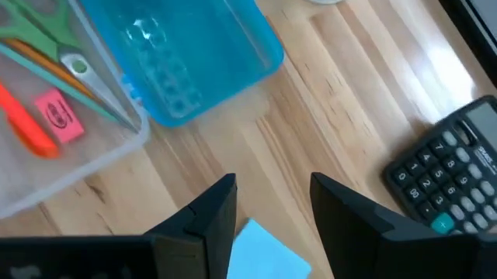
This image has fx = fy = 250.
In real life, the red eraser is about 4.7 cm long.
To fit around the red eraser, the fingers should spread 2.1 cm.
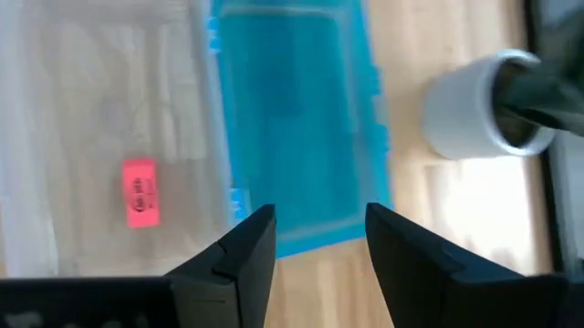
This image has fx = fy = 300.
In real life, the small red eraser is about 5.0 cm long.
